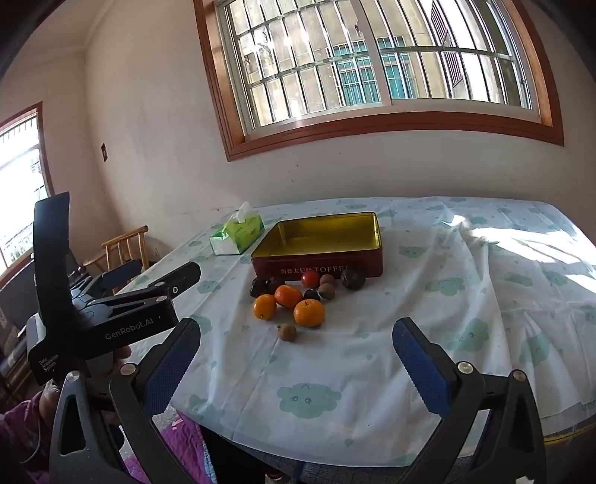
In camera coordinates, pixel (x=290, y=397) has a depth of 8.3 in.
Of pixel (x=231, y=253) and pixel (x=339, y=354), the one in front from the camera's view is pixel (x=339, y=354).
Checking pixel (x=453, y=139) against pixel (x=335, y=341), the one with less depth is pixel (x=335, y=341).
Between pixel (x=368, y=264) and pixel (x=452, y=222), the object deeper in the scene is pixel (x=452, y=222).
